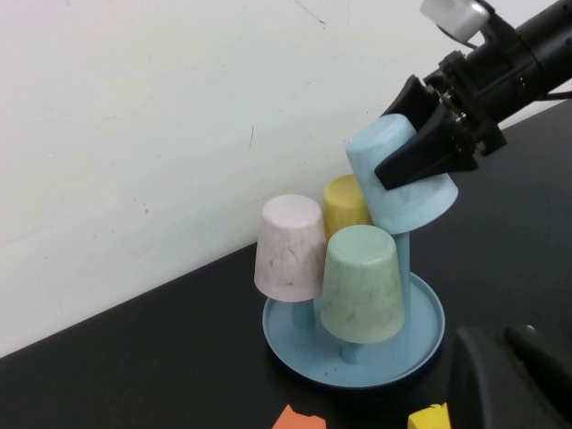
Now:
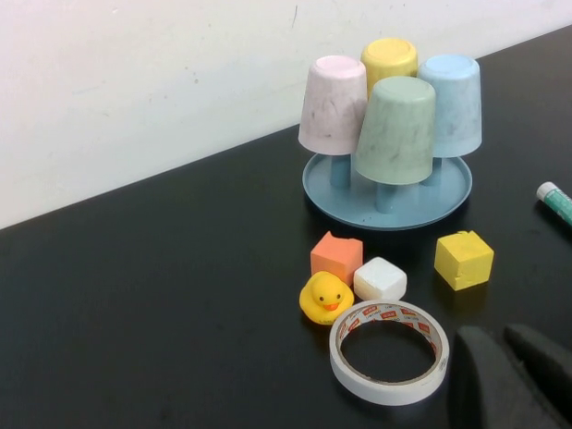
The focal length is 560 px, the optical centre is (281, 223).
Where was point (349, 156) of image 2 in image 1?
[312, 300]
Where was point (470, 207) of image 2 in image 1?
[444, 352]
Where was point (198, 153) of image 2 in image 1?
[151, 281]
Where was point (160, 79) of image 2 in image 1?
[106, 215]
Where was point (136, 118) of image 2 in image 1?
[79, 257]
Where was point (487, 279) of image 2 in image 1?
out of view
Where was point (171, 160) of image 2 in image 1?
[121, 293]
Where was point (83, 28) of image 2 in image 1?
[16, 174]
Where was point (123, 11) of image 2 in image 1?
[61, 153]
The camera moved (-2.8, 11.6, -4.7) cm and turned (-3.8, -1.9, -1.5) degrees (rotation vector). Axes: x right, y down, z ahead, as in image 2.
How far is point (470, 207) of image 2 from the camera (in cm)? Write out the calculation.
Same point in image 1: (444, 352)
Lens distortion: small
Corrected for the turn = (444, 352) rotated by (3.8, 1.9, 1.5) degrees = (459, 319)
Parallax in y = 319 - 207 = 112 px
Pixels from centre = 319 - 223 = 96 px
Depth = (focal length * move down - pixels from centre * move ahead) / parallax = (560 * 11.6 - 96 * (-4.7)) / 112 = (6496 - (-451.2)) / 112 = 6947.2 / 112 = 62.0 cm
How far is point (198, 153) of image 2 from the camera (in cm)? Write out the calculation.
Same point in image 1: (151, 281)
Lens distortion: small
Corrected for the turn = (151, 281) rotated by (3.8, 1.9, 1.5) degrees = (170, 240)
Parallax in y = 240 - 153 = 87 px
Pixels from centre = 240 - 223 = 17 px
Depth = (focal length * move down - pixels from centre * move ahead) / parallax = (560 * 11.6 - 17 * (-4.7)) / 87 = (6496 - (-79.9)) / 87 = 6575.9 / 87 = 75.6 cm
